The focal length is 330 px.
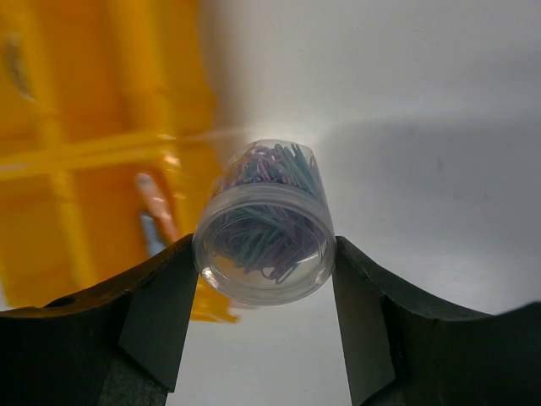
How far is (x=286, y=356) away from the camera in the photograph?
1.145ft

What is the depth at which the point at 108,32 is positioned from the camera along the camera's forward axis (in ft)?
1.056

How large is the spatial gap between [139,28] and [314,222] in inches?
11.47

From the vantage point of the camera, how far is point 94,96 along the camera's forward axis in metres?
0.305

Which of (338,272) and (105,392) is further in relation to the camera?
(338,272)

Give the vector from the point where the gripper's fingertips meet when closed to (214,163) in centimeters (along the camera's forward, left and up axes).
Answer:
(15.2, 5.2, 5.2)

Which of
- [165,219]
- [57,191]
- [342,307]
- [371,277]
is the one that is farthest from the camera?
[165,219]

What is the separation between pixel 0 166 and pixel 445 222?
0.399 metres

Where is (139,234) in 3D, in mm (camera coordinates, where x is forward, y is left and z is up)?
(350, 147, -36)

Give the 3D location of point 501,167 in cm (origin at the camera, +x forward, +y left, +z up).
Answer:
(25.6, -17.4, 2.5)

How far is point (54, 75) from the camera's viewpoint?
0.271 metres

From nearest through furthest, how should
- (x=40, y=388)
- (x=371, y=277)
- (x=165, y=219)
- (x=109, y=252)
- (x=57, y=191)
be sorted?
(x=40, y=388) < (x=371, y=277) < (x=57, y=191) < (x=109, y=252) < (x=165, y=219)

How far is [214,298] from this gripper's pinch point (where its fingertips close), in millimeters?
159

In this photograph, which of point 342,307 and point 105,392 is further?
point 342,307

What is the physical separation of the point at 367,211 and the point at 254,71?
15.9 cm

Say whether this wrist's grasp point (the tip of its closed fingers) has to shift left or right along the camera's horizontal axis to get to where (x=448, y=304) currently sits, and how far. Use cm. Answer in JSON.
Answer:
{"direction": "right", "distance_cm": 4.5}

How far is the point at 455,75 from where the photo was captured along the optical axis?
0.826 ft

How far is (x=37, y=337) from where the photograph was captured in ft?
0.165

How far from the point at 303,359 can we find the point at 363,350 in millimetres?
280

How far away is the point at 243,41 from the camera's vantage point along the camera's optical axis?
0.292 m

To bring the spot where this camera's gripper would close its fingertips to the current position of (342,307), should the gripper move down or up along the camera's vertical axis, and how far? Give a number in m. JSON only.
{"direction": "down", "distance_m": 0.021}

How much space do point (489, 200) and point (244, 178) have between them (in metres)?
0.222

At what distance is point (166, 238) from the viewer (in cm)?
34.8

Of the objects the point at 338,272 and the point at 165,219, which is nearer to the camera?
the point at 338,272

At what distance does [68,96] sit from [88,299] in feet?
0.882

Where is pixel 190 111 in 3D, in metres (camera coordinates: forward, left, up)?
(0.266, 0.070, 0.072)

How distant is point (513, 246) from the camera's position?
265mm
